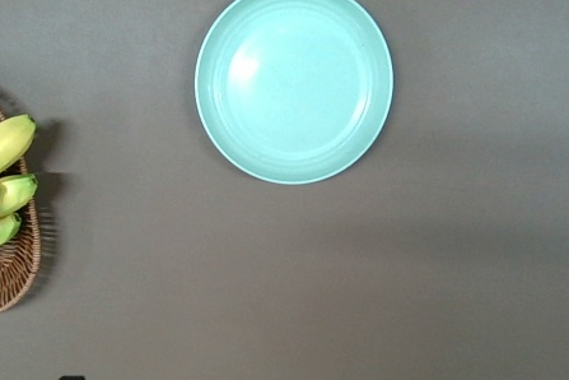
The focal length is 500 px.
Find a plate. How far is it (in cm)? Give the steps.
Location: (294, 69)
Edge pixels: (222, 153), (364, 11)
Span in the image = sqrt((364 - 222)^2 + (153 - 11)^2) = 201 px
Actual span ≈ 19.8 cm
Depth = focal length * actual span / span in the image = 500 * 19.8 / 201 = 49.3 cm
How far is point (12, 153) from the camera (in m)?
0.486
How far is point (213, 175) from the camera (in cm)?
54.8
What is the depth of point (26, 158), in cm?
55.2
